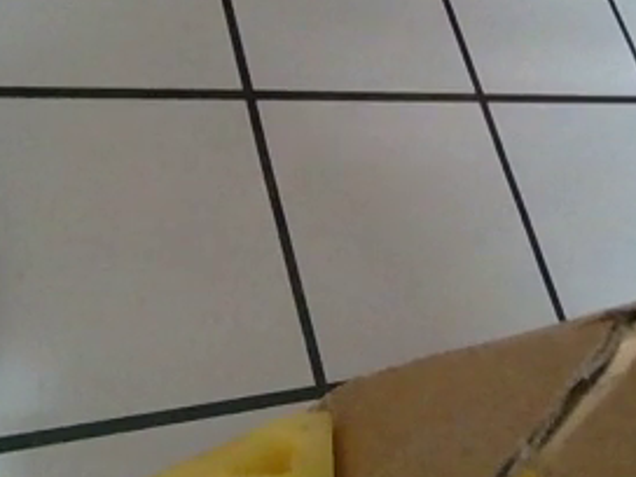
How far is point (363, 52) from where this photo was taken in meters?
0.338

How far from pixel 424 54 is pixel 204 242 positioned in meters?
0.127

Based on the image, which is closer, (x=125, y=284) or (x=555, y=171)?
(x=125, y=284)

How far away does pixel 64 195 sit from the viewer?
0.867ft

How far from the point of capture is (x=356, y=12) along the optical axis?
34.5cm

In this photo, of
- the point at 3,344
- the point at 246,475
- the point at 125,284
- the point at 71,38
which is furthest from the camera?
the point at 71,38

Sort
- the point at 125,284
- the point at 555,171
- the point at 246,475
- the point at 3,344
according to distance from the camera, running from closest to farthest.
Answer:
1. the point at 246,475
2. the point at 3,344
3. the point at 125,284
4. the point at 555,171

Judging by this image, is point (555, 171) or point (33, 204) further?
point (555, 171)

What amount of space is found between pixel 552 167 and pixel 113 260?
18.0cm

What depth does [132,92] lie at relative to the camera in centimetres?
28.7

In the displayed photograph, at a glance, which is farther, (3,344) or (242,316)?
(242,316)

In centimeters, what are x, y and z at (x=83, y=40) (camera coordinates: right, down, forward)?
(-7.4, -6.2, 28.7)

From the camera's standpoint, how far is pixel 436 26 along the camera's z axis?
0.361 m

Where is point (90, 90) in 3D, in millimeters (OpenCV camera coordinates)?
(-70, -46, 281)

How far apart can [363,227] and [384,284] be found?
20 millimetres

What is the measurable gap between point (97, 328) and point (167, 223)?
3.9 cm

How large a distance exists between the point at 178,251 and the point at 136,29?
0.078 metres

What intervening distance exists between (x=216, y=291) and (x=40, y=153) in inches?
2.54

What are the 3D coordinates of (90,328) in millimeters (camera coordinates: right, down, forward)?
(-61, 24, 253)

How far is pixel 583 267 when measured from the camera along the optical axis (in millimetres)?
343

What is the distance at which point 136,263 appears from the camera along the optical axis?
0.874 feet

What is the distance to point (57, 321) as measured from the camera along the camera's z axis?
0.250 metres

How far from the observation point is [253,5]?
324 millimetres
